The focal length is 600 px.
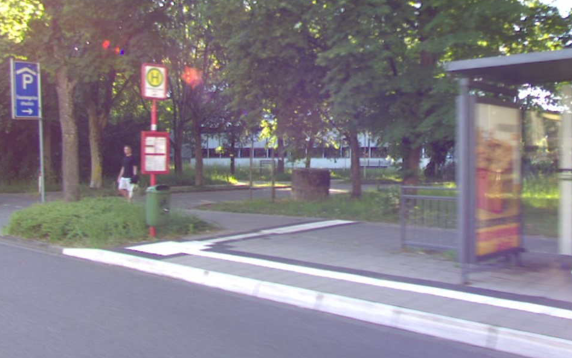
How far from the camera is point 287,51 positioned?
1307cm

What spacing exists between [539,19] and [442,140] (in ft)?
12.6

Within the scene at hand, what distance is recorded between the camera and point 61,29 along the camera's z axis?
48.5 ft

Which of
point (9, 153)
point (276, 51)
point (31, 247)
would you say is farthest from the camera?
point (9, 153)

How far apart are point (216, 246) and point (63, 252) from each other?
2.79 meters

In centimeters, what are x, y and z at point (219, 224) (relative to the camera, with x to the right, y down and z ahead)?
(-146, 98, 1369)

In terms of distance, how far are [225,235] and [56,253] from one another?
298 cm

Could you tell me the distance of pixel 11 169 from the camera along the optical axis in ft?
104

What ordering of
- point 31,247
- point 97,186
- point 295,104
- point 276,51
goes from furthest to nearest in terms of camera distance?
point 97,186, point 295,104, point 276,51, point 31,247

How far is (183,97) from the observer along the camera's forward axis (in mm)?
36000

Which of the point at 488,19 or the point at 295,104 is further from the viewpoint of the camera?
the point at 295,104

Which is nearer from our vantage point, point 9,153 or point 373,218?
point 373,218

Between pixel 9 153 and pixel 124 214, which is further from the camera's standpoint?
pixel 9 153

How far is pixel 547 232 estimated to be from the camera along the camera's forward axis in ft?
34.9

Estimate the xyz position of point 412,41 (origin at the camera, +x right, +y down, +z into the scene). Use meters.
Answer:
(3.11, -3.28, 14.47)

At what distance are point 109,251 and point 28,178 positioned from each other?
2332 centimetres

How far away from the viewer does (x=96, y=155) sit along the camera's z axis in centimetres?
2428

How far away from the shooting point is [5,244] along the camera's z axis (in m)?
12.5

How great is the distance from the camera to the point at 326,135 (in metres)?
17.2

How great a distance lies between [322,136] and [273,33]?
15.9ft

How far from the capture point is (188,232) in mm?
11620

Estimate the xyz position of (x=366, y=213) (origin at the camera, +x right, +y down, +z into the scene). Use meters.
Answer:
(2.01, 0.82, 14.84)

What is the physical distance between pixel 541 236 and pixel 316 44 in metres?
7.52
